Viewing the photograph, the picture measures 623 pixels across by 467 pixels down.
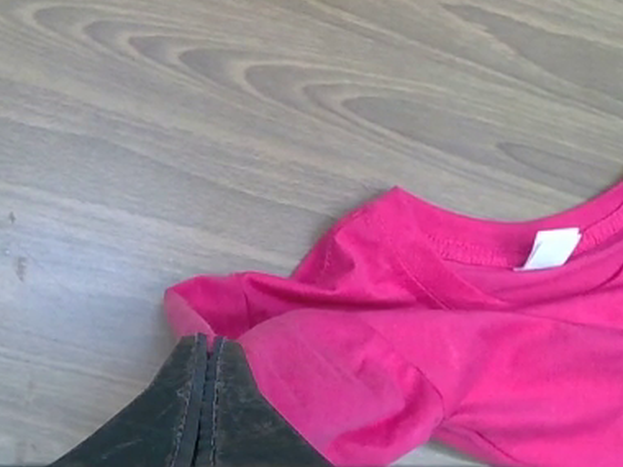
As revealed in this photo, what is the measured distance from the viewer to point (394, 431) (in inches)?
11.94

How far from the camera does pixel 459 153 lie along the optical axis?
0.380m

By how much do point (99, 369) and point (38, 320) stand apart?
1.50 inches

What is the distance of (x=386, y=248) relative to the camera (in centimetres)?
33.6

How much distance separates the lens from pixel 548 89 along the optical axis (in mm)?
405

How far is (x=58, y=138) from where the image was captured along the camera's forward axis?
315mm

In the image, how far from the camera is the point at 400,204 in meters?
0.349

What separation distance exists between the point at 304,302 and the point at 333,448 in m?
0.071

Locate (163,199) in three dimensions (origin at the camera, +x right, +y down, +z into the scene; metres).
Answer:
(-0.076, -0.018, 0.325)

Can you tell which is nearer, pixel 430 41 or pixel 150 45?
pixel 150 45

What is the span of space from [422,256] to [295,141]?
0.091 metres

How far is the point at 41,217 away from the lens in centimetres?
30.6

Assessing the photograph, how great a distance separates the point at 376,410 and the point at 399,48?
20.5cm

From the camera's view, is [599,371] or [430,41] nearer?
[599,371]

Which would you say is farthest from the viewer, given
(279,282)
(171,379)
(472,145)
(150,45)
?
(472,145)

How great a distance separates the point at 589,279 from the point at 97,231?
0.893ft

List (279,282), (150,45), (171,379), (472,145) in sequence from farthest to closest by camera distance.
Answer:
(472,145) → (150,45) → (279,282) → (171,379)

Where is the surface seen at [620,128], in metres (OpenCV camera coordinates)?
(0.185, -0.063, 0.415)

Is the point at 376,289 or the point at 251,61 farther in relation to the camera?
the point at 251,61

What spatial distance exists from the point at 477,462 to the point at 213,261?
17.8 centimetres

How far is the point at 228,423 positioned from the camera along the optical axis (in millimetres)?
90

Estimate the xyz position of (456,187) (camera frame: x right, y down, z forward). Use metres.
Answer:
(0.081, -0.025, 0.376)

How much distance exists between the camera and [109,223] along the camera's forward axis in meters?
0.315
